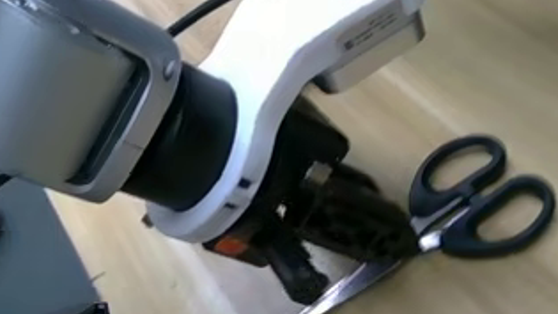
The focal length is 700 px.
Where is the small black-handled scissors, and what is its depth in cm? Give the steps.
Position in the image: (449, 215)
Opposite edges: (410, 196), (553, 196)
Apparent size = 553 − 410 = 143 px
Real size ≈ 6.1 cm
Distance = focal length × real size / apparent size = 700 × 6.1 / 143 = 29.9 cm
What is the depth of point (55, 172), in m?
0.208
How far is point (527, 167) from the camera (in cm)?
30.6
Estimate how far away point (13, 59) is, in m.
0.184
